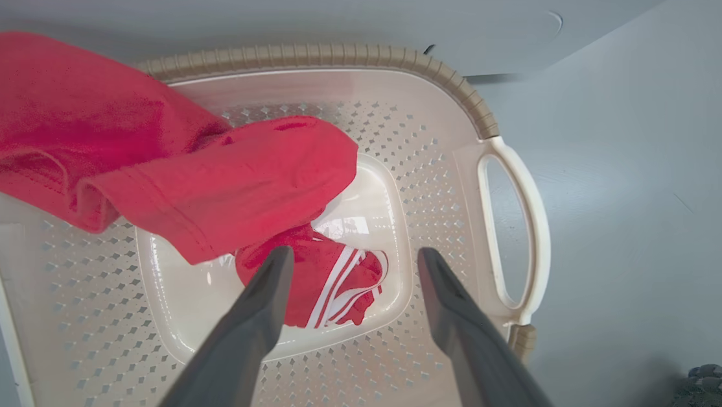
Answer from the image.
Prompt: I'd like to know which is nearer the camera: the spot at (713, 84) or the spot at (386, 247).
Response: the spot at (386, 247)

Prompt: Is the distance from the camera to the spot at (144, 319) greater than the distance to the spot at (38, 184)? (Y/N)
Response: Y

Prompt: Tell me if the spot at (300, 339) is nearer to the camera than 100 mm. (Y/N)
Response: N

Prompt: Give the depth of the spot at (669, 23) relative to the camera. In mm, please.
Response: approx. 398 mm

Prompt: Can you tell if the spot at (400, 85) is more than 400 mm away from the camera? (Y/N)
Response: N

